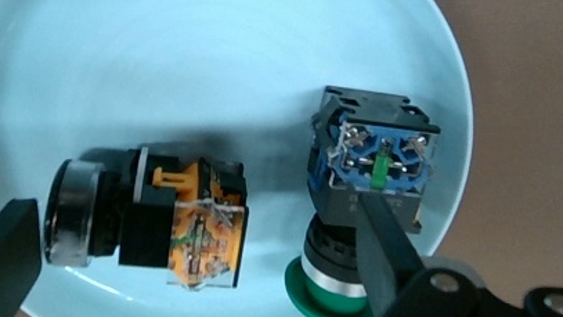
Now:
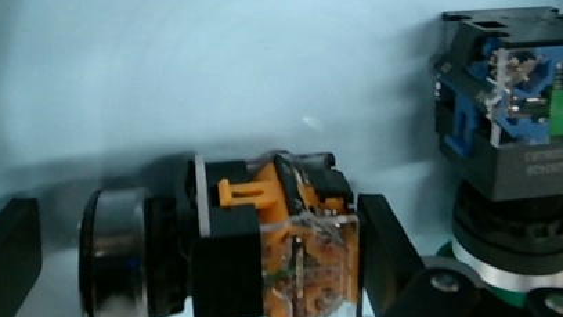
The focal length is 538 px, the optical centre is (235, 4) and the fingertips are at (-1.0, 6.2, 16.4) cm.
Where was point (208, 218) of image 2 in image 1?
[140, 191]
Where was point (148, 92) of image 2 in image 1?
[110, 95]
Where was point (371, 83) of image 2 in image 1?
[267, 125]
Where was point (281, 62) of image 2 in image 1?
[206, 96]
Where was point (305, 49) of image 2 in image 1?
[224, 90]
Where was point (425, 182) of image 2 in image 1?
[295, 205]
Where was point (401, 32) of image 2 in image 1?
[296, 93]
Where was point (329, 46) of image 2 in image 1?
[242, 92]
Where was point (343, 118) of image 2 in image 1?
[244, 146]
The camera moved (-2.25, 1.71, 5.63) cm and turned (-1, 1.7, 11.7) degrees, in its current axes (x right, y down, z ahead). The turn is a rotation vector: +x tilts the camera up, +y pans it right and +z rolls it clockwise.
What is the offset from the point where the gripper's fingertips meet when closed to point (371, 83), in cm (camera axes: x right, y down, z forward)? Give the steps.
Match in image 1: (267, 125)
Lens distortion: small
With the camera's turn undone = (267, 125) rotated by (1, -1.7, -11.7) degrees = (274, 108)
Disparity in x = 274 - 371 = -97 px
Pixels from centre = 274 - 235 = 39 px
Depth = (focal length · move right - pixels from centre · move ahead) / disparity = (538 · (-2.25) - 39 · 5.63) / (-97) = (-1210.5 - 219.57) / (-97) = -1430.07 / (-97) = 14.7 cm
Right of the camera = (x - centre x) · depth / focal length = (371 - 235) · 14.7 / 538 = 3.7 cm
Down from the camera = (y - centre y) · depth / focal length = (83 - 4) · 14.7 / 538 = 2.2 cm
Offset = (right, down, depth) - fingertips = (3.7, 2.2, 14.7) - (-1.0, 6.2, 16.4) = (4.7, -4.0, -1.7) cm
Would the fingertips close on that exact spot? no
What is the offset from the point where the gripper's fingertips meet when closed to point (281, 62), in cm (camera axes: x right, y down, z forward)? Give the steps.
Match in image 1: (206, 96)
Lens distortion: small
With the camera's turn undone = (206, 96) rotated by (1, -1.7, -11.7) degrees = (208, 92)
Disparity in x = 208 - 281 = -73 px
Pixels from centre = 208 - 235 = -27 px
Depth = (focal length · move right - pixels from centre · move ahead) / disparity = (538 · (-2.25) - (-27) · 5.63) / (-73) = (-1210.5 - (-152.01)) / (-73) = -1058.49 / (-73) = 14.5 cm
Right of the camera = (x - centre x) · depth / focal length = (281 - 235) · 14.5 / 538 = 1.2 cm
Down from the camera = (y - centre y) · depth / focal length = (62 - 4) · 14.5 / 538 = 1.6 cm
Offset = (right, down, depth) - fingertips = (1.2, 1.6, 14.5) - (-1.0, 6.2, 16.4) = (2.2, -4.6, -1.9) cm
Would the fingertips close on that exact spot? no
